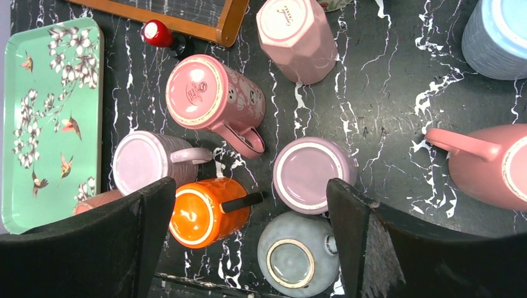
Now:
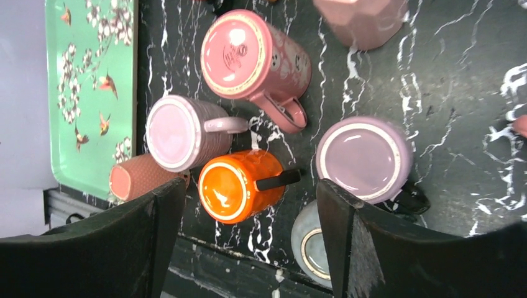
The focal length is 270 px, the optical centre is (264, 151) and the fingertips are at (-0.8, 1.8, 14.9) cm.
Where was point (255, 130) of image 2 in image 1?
[219, 160]
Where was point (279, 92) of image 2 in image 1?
[238, 123]
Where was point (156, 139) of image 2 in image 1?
[123, 173]
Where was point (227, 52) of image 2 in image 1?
[189, 89]
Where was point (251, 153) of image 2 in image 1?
[216, 180]
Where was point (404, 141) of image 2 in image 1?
[345, 156]
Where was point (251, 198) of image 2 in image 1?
[218, 220]
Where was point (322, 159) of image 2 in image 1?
[278, 176]
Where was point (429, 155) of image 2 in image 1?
[370, 168]
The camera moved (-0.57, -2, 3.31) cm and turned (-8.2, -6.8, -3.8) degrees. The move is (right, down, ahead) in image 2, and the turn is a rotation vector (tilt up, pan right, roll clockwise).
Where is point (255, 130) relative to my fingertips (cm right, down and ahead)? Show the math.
Match in image 1: (219, 160)
Lens distortion: small
With the camera's turn undone = (219, 160) rotated by (8.2, 6.8, 3.8) degrees = (252, 119)
Parallax in y = 119 - 130 = -11 px
Pixels from centre = 119 - 151 = -32 px
Depth = (focal length · move down - pixels from centre · move ahead) / parallax = (270 · (-2) - (-32) · 3.31) / (-11) = (-540 - (-105.92)) / (-11) = -434.08 / (-11) = 39.5 cm
Right of the camera = (x - centre x) · depth / focal length = (255 - 264) · 39.5 / 270 = -1.3 cm
Down from the camera = (y - centre y) · depth / focal length = (130 - 151) · 39.5 / 270 = -3.1 cm
Offset = (right, down, depth) - fingertips = (-1.3, -3.1, 39.5) - (-0.8, 1.8, 14.9) = (-0.5, -4.9, 24.6) cm
Would closing now pinch that exact spot? no
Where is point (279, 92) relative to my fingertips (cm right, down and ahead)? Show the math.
Match in image 1: (238, 123)
Lens distortion: small
With the camera's turn undone = (238, 123) rotated by (8.2, 6.8, 3.8) degrees = (273, 83)
Parallax in y = 83 - 92 = -9 px, too small to triangulate
Depth by eye ≈ 29.5 cm
Right of the camera = (x - centre x) · depth / focal length = (279 - 264) · 29.5 / 270 = 1.6 cm
Down from the camera = (y - centre y) · depth / focal length = (92 - 151) · 29.5 / 270 = -6.4 cm
Offset = (right, down, depth) - fingertips = (1.6, -6.4, 29.5) - (-0.8, 1.8, 14.9) = (2.4, -8.2, 14.6) cm
Would closing now pinch that exact spot? no
